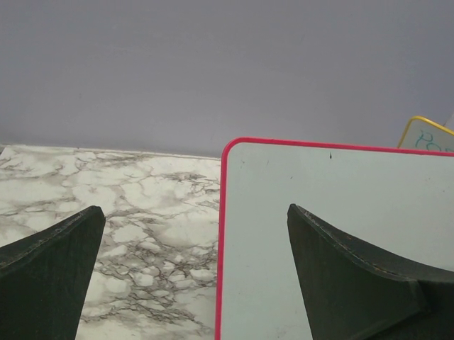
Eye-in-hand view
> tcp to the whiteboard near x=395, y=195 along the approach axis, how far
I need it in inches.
About 5.9 in, forward only.
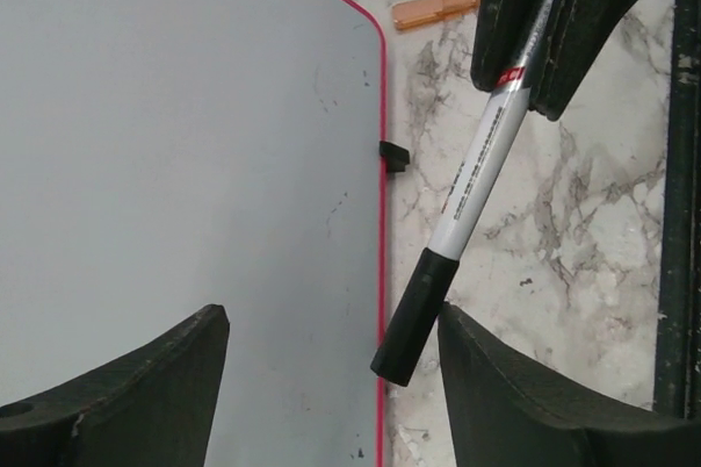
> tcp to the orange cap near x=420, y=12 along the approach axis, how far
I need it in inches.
About 15.8 in, forward only.
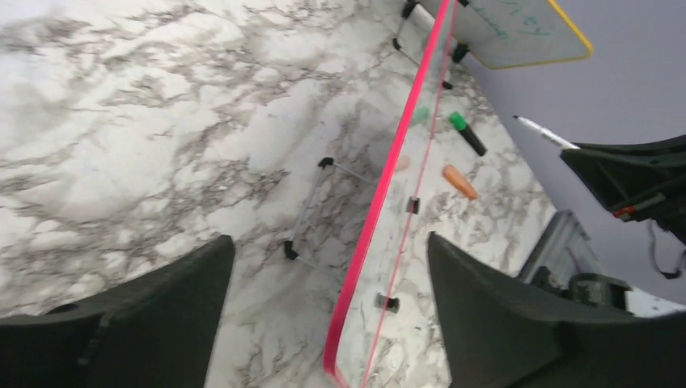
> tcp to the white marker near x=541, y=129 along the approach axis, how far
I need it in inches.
About 9.4 in, forward only.
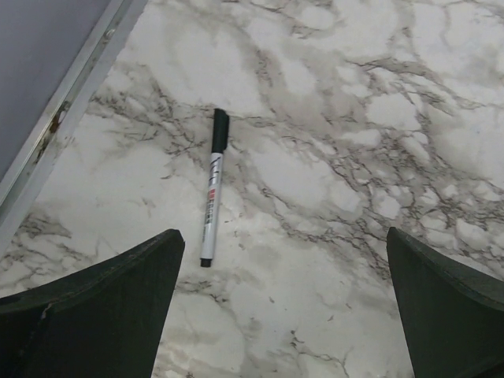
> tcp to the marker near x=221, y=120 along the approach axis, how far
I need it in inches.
About 6.6 in, forward only.
